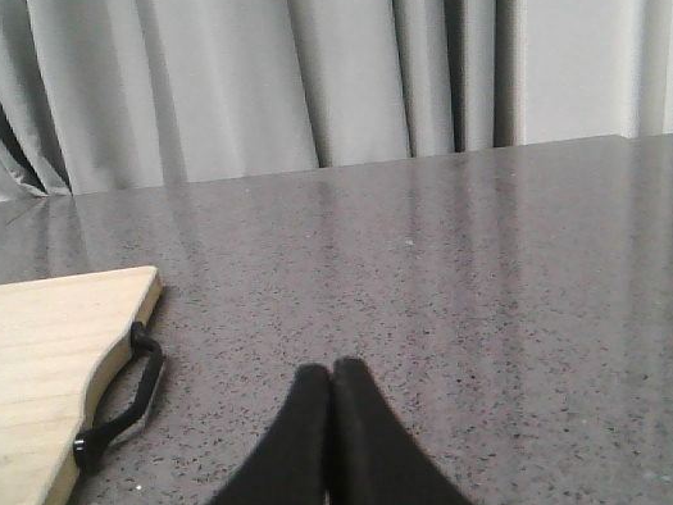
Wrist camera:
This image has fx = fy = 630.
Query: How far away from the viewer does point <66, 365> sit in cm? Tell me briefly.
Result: Estimated at 32.3 cm.
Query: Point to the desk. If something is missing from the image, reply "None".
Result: <500, 277>
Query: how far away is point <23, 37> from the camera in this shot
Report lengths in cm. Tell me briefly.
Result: Looks like 68.1 cm.
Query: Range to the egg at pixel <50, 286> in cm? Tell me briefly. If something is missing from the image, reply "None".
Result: None
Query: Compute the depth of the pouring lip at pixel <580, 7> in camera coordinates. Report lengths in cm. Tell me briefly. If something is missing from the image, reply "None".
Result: None
